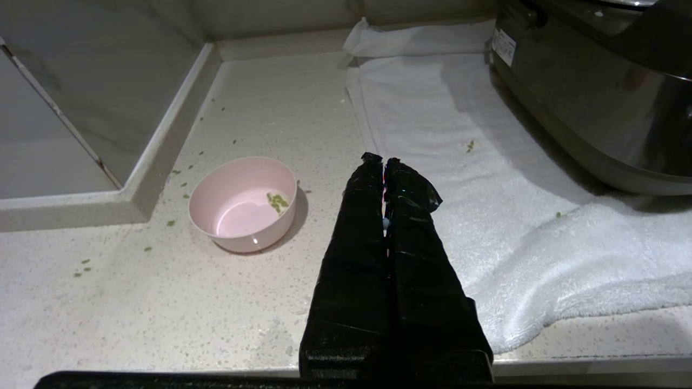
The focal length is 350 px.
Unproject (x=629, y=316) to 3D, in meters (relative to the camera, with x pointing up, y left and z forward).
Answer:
(-0.099, -0.246, 0.304)

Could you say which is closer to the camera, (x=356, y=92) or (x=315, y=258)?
(x=315, y=258)

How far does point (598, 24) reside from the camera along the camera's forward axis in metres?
0.309

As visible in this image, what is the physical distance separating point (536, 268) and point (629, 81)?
0.175 meters

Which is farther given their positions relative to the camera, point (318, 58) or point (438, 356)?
point (318, 58)

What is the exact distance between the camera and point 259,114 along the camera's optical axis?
55.9cm

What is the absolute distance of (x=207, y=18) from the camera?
657mm

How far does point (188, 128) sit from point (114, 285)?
0.255 meters

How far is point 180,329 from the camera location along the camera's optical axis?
13.30 inches

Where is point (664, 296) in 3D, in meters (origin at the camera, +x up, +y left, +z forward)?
(-0.082, -0.277, 0.305)

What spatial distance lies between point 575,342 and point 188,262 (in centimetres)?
37.7

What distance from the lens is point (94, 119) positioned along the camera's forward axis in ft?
1.237

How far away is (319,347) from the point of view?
69 millimetres

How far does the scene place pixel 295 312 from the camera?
0.336 m

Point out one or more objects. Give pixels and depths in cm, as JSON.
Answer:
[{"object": "bowl", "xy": [244, 202], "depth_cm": 42.9}, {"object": "counter", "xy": [161, 302], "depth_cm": 35.9}]

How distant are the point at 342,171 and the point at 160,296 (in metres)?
0.247

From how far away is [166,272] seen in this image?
0.381 m

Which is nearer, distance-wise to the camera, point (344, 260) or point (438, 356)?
point (438, 356)
